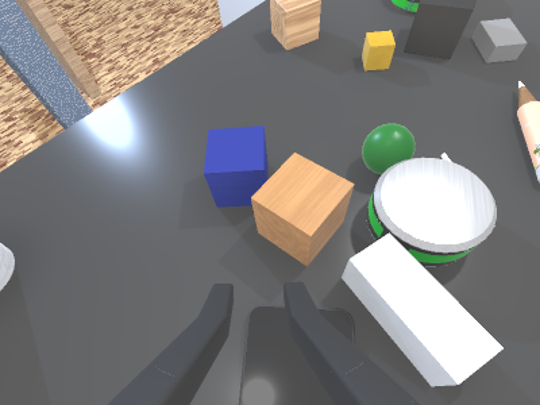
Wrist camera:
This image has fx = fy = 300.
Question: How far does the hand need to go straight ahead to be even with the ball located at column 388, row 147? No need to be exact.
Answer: Looking down the gripper's axis, the fingertips are behind the ball located at column 388, row 147 by 13 centimetres.

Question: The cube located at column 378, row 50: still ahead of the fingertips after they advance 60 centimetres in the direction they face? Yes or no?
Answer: No.

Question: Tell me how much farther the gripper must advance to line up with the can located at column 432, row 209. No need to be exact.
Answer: Looking down the gripper's axis, the fingertips are behind the can located at column 432, row 209 by 9 centimetres.

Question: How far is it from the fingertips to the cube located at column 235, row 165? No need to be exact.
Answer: The cube located at column 235, row 165 sits 13 centimetres from the gripper's fingertips.

